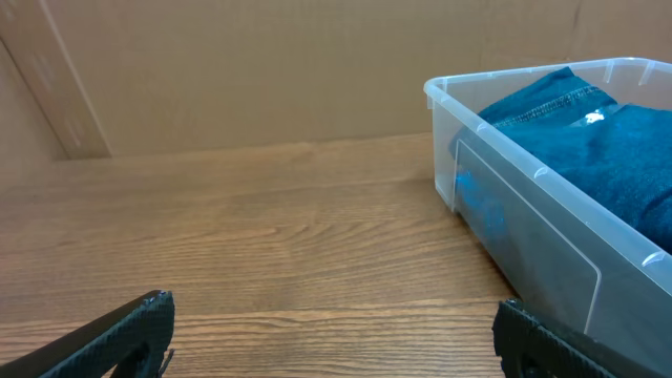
Comparing distances from the fingertips to the blue fabric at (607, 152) and to the container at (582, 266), the shorter one belongs to the container.
